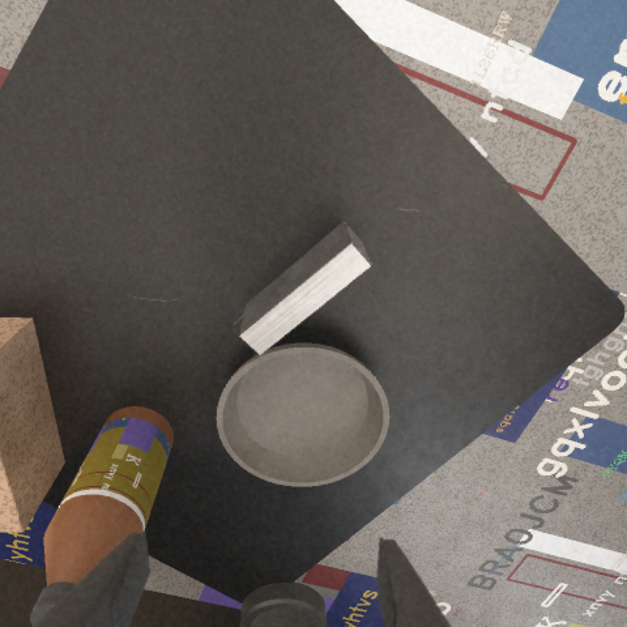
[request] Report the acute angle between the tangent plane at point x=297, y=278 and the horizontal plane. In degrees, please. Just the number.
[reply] 89
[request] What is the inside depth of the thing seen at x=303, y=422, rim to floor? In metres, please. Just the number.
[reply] 0.021
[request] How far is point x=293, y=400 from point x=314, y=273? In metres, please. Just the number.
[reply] 0.135
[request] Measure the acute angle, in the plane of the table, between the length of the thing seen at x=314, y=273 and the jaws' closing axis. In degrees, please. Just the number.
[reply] 42
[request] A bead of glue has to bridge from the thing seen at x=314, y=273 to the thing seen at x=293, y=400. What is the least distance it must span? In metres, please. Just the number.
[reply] 0.014
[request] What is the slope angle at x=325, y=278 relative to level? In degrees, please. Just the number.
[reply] 0
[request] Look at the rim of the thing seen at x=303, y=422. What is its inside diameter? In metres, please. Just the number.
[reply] 0.125
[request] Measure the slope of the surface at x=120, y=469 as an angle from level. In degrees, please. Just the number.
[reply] 90
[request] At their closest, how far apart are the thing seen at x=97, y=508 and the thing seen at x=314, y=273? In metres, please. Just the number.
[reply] 0.123
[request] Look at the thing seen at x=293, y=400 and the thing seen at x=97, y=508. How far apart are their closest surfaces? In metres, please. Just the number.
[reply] 0.046
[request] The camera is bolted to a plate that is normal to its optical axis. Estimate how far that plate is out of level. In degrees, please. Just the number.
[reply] 26
